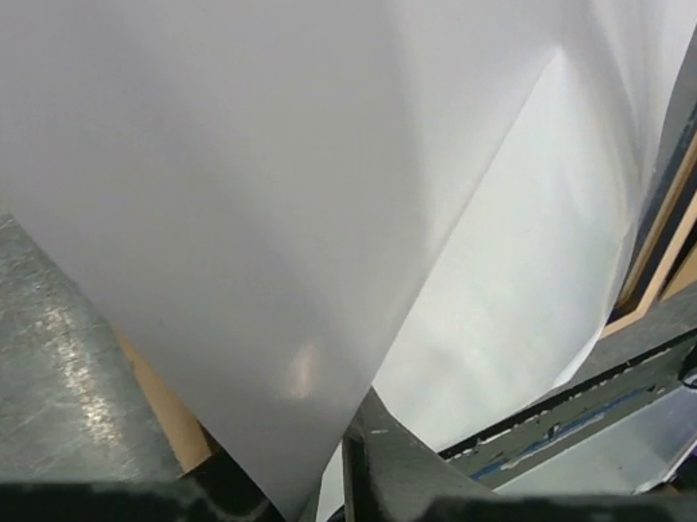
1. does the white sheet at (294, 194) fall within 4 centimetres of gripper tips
No.
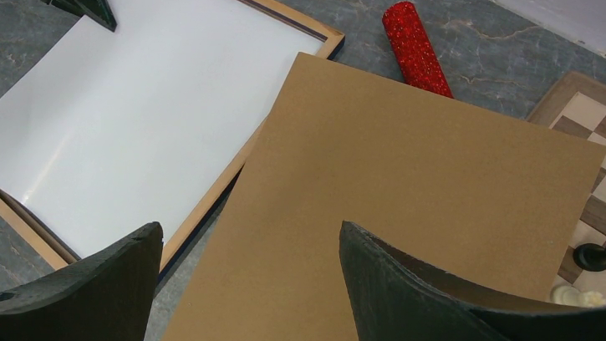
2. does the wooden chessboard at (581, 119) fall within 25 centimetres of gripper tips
No.
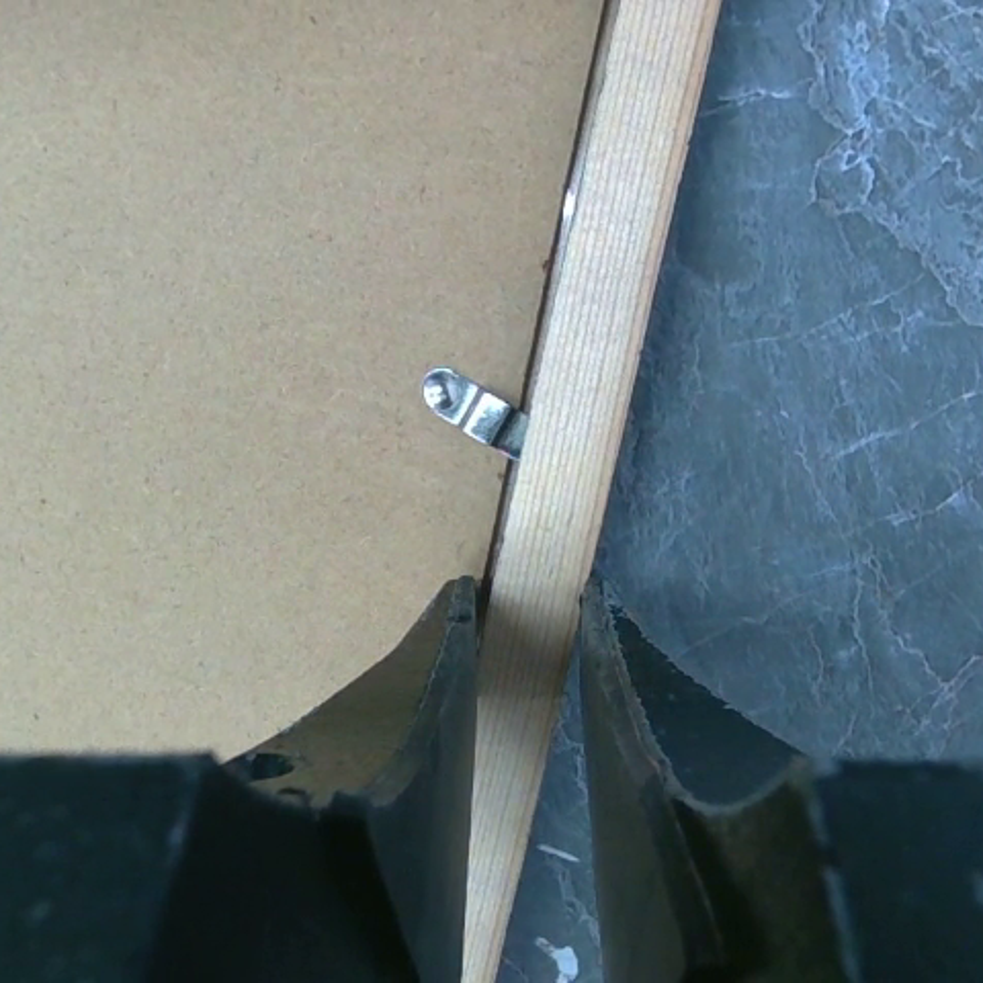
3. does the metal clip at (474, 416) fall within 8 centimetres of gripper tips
Yes.
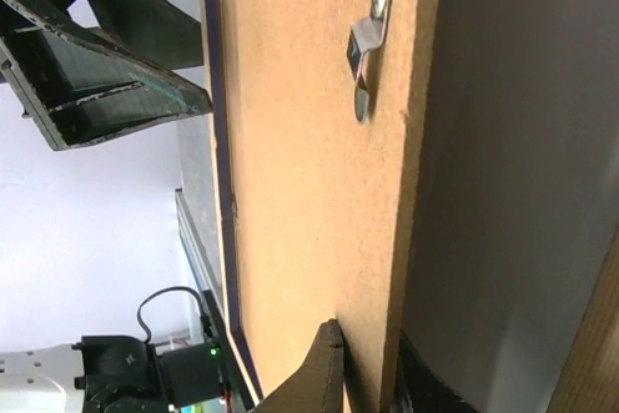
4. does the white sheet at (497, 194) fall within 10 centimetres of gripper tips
Yes.
